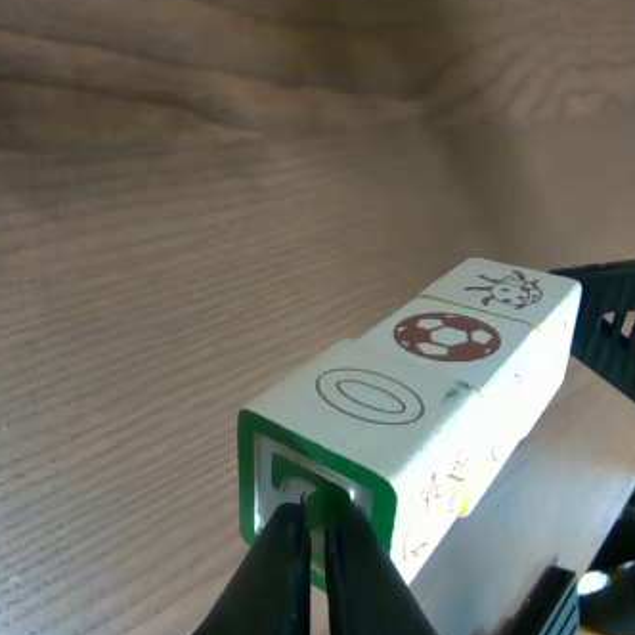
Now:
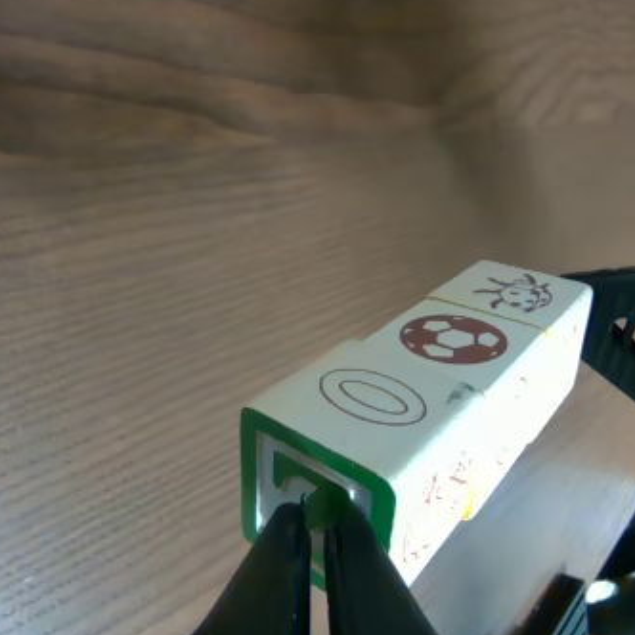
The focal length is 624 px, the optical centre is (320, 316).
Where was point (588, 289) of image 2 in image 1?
[577, 285]
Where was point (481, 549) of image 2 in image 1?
[473, 544]
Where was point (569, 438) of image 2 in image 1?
[559, 432]
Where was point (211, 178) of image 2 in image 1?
[196, 174]
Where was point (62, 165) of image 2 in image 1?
[44, 161]
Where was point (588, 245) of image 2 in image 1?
[577, 240]
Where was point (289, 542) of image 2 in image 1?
on the gripper
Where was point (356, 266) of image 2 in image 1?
[345, 261]
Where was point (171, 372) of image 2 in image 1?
[157, 368]
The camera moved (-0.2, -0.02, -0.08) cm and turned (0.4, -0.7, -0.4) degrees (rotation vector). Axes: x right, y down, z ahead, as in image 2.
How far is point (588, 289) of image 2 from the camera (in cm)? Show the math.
Match in image 1: (577, 285)
Lens distortion: small
Corrected for the turn = (577, 285) rotated by (-0.4, 0.7, 0.4) degrees = (586, 291)
Disparity in x = 586 - 588 = -2 px, too small to triangulate
Estimated depth: about 13.9 cm
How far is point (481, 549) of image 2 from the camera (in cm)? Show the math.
Match in image 1: (473, 544)
Lens distortion: small
Corrected for the turn = (473, 544) rotated by (-0.4, 0.7, 0.4) degrees = (480, 551)
Disparity in y = 551 - 549 = 2 px, too small to triangulate
Estimated depth: about 42.7 cm
